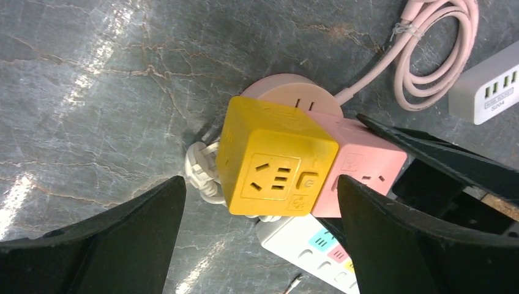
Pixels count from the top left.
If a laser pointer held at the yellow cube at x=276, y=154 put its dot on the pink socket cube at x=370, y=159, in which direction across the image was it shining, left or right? right
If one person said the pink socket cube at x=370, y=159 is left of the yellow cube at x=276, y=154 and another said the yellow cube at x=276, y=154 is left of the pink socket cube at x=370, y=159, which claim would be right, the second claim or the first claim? the second claim
